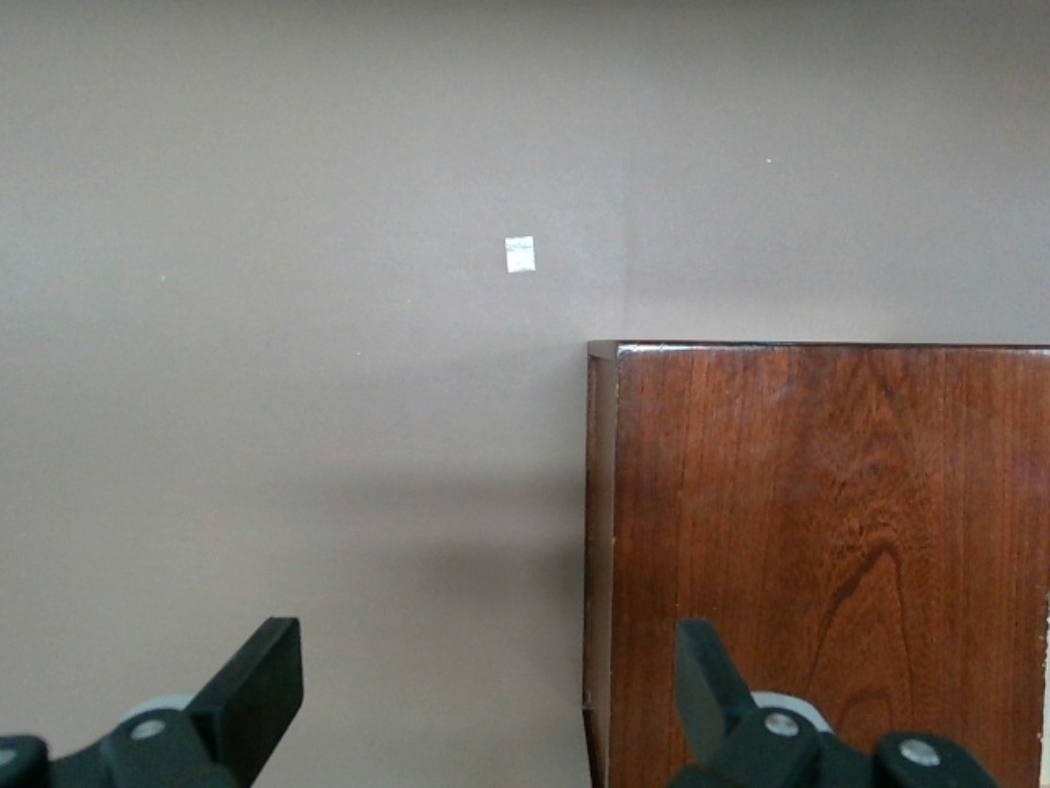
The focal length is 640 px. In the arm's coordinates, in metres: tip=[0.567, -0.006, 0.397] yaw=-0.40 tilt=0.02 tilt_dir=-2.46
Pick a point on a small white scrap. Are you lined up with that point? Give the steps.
Small white scrap: pixel (519, 247)
Going straight down, the gripper lands at: (524, 421)
Offset right in the image: about -0.001 m
Offset up in the image: about 0.152 m
Image right, in the arm's axes = (cos(yaw), sin(yaw)) = (cos(-0.40), sin(-0.40)) = (0.921, -0.389)
Image up, in the arm's axes = (-sin(yaw), cos(yaw)) = (0.389, 0.921)
Move = offset right * image right + offset up * image up = -0.001 * (0.921, -0.389) + 0.152 * (0.389, 0.921) = (0.058, 0.140) m
Goal = tip + move = (0.567, -0.006) + (0.058, 0.140) = (0.625, 0.134) m
Length of the move = sqrt(0.058^2 + 0.140^2) = 0.152 m
Lined up (within 0.02 m)? 0.152 >= 0.02, so no
